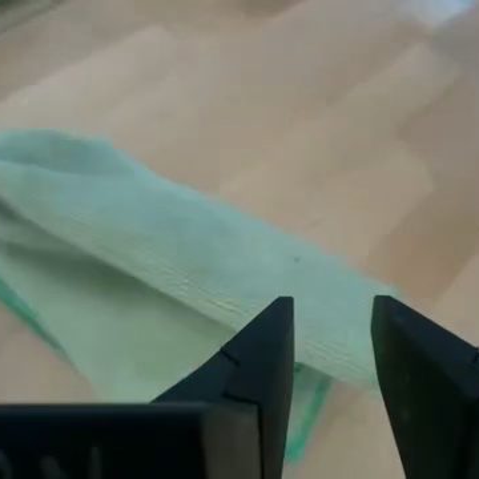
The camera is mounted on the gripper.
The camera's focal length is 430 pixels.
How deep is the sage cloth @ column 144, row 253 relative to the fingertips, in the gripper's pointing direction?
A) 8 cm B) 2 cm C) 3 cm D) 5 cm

A) 8 cm

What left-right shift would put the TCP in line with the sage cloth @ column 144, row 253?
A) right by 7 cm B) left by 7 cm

B) left by 7 cm

